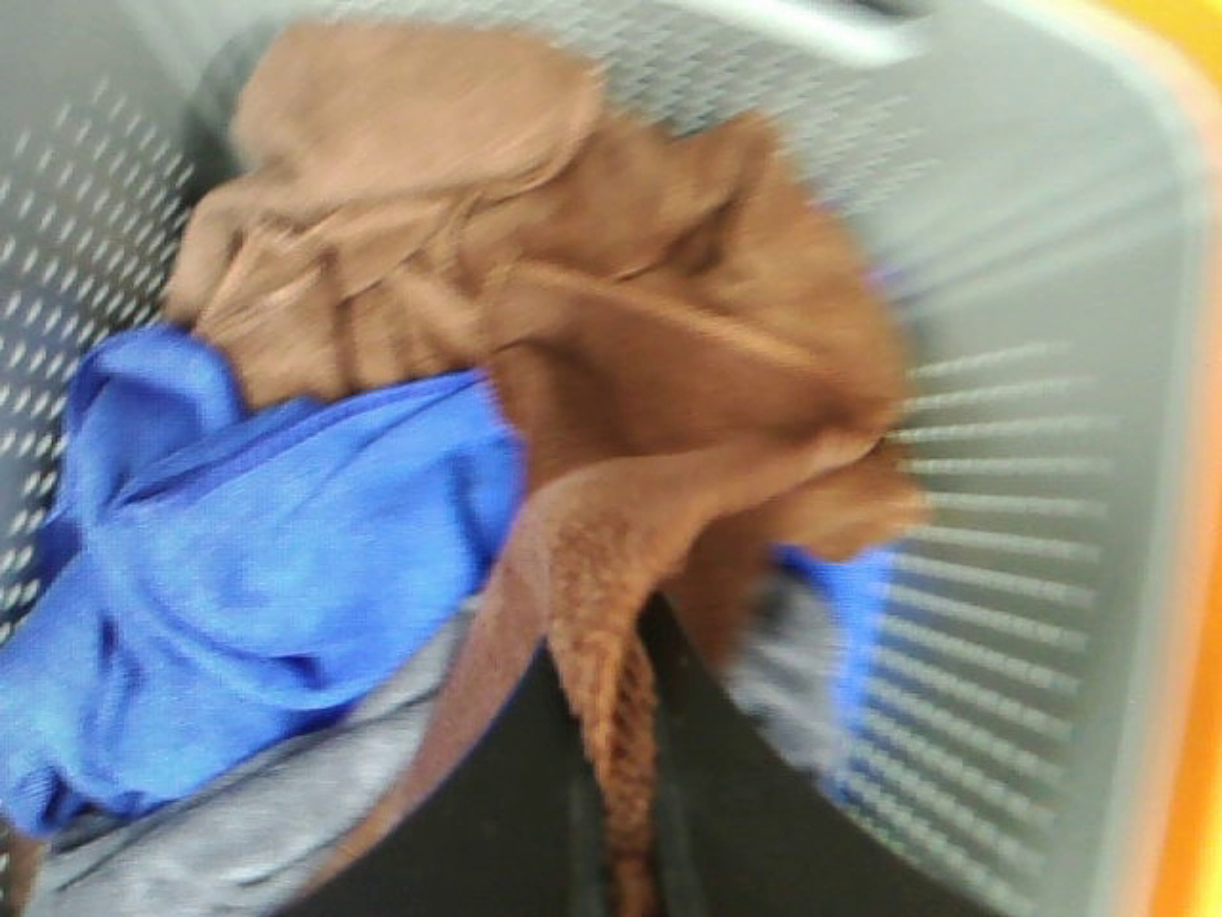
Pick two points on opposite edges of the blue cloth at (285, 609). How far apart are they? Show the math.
Actual span ≈ 10.5 cm
Edges: (44, 573), (435, 632)
Span in the image = √((435 − 44)² + (632 − 573)²) = 395 px
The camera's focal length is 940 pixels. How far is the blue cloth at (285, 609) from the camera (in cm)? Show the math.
Depth = focal length × actual span / span in the image = 940 × 10.5 / 395 = 25.0 cm
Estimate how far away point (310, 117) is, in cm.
25.2
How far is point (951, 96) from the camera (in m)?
0.23
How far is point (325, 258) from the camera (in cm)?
27.9
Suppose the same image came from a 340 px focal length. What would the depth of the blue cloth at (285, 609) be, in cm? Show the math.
Depth = focal length × actual span / span in the image = 340 × 10.5 / 395 = 9.0 cm
